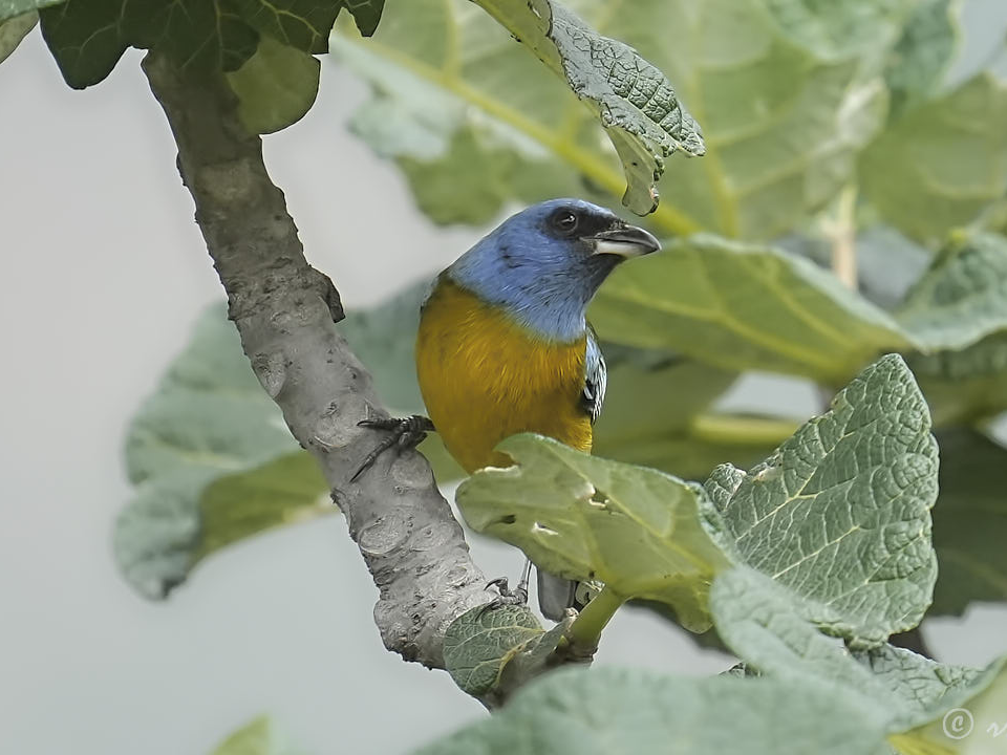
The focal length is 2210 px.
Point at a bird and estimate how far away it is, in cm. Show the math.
Position in the image: (520, 347)
Endpoints: (504, 597), (552, 201)
Span in the image = √((552 - 504)² + (597 - 201)²) = 399 px
Actual span ≈ 11.5 cm
Distance = focal length × actual span / span in the image = 2210 × 11.5 / 399 = 63.7 cm
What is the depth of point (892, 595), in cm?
38.8
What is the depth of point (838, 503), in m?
0.398
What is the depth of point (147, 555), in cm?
65.1
